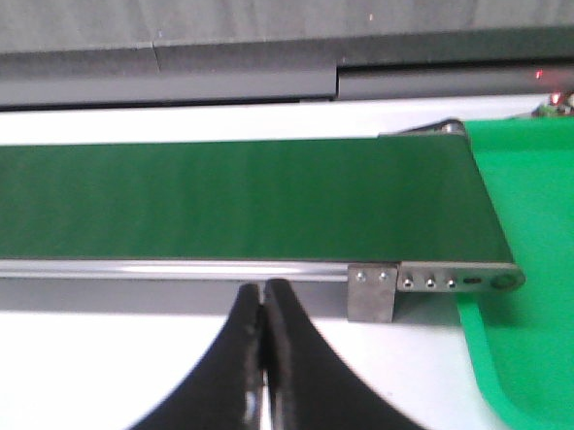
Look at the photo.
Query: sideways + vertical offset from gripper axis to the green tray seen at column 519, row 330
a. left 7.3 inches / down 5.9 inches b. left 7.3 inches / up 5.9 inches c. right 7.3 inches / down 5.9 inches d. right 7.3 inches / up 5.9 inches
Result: c.
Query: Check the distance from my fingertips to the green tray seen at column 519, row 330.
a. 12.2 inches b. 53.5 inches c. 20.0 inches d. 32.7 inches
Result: a.
